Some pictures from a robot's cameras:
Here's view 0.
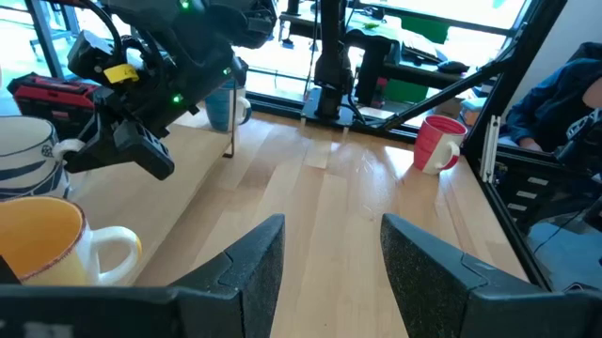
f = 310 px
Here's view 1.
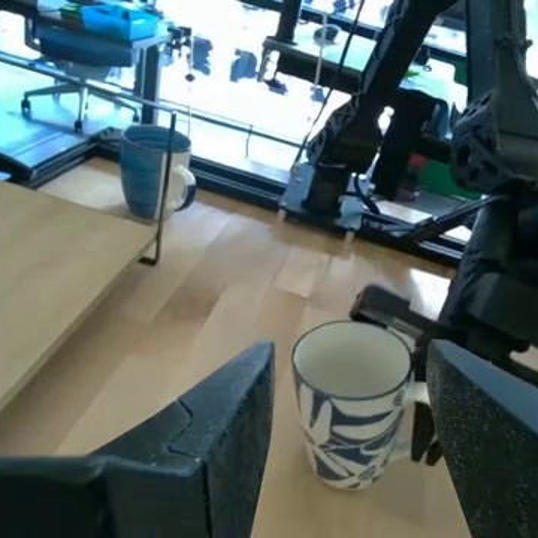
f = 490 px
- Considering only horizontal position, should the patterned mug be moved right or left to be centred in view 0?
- Right.
